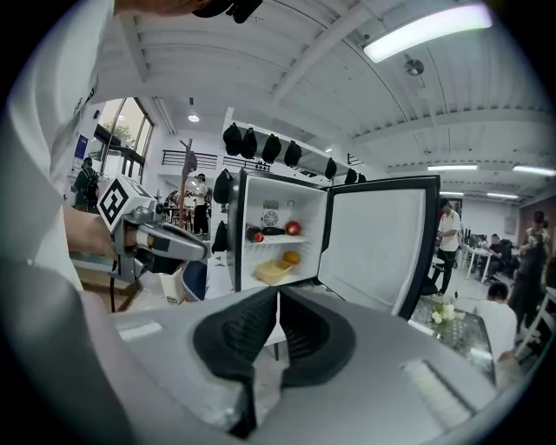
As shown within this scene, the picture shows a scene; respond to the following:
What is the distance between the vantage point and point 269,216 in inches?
27.28

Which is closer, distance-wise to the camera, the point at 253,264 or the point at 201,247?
the point at 201,247

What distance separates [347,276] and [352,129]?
3.077 meters

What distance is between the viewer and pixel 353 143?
101.08 inches

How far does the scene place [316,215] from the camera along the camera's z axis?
64.1 centimetres

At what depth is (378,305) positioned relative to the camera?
0.305 meters

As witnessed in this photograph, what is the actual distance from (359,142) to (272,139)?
8.433 feet

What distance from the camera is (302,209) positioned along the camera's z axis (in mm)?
742

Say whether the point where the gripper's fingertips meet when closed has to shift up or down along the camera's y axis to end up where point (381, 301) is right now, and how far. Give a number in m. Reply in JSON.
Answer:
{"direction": "down", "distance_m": 0.194}

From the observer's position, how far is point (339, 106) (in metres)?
1.668

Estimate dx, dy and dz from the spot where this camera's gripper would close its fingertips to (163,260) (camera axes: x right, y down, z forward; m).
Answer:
(-0.185, 0.012, 0.067)

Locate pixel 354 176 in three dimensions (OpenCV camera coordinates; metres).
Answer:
(1.081, -0.639, 1.669)

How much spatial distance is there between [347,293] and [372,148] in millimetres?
3764

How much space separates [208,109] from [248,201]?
17.408 ft

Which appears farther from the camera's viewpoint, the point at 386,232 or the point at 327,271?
the point at 327,271

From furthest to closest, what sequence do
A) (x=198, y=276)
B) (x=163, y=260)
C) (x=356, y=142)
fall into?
1. (x=356, y=142)
2. (x=198, y=276)
3. (x=163, y=260)

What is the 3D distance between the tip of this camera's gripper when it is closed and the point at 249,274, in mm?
496

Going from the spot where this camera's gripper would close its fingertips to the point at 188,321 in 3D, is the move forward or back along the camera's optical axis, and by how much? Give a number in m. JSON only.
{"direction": "back", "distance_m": 0.063}

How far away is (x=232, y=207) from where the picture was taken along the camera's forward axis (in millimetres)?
539

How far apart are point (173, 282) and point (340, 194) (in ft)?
5.311

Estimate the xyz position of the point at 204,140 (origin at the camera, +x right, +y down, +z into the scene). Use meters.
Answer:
(-3.326, -3.663, 4.896)

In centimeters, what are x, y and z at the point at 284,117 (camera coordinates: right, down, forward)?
(10.2, -172.5, 184.2)

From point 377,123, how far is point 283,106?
183.1 cm

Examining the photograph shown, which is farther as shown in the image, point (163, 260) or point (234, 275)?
point (234, 275)

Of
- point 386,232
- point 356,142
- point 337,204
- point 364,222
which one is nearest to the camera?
point 386,232

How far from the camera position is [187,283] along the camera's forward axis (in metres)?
0.474

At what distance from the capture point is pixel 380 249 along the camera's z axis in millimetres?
348
